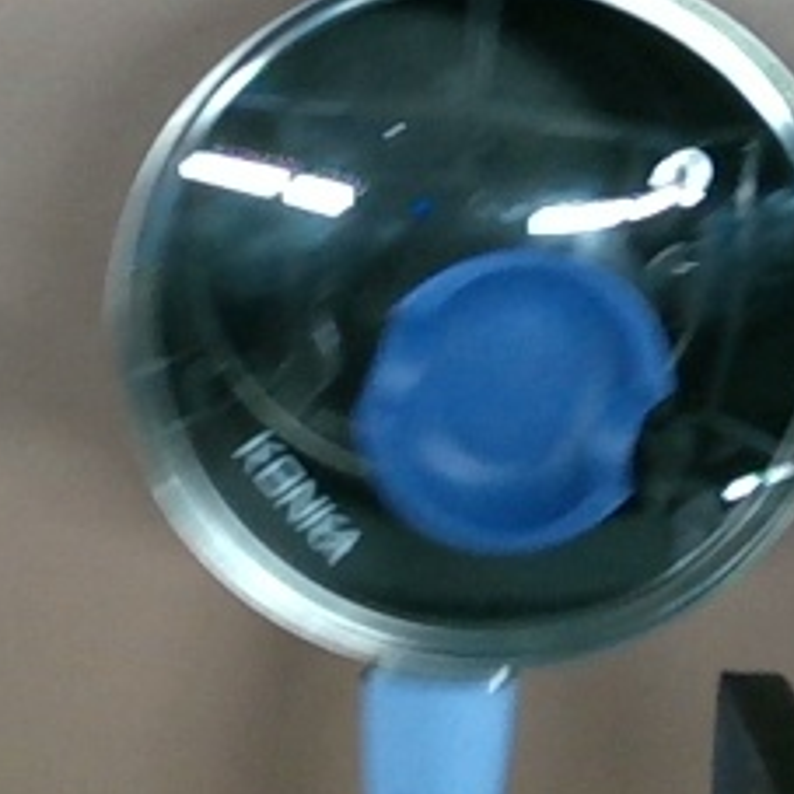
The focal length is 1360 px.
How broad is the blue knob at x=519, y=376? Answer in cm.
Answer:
5.4 cm
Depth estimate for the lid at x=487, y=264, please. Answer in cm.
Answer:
25.9 cm
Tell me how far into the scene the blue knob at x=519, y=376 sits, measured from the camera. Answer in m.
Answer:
0.263 m
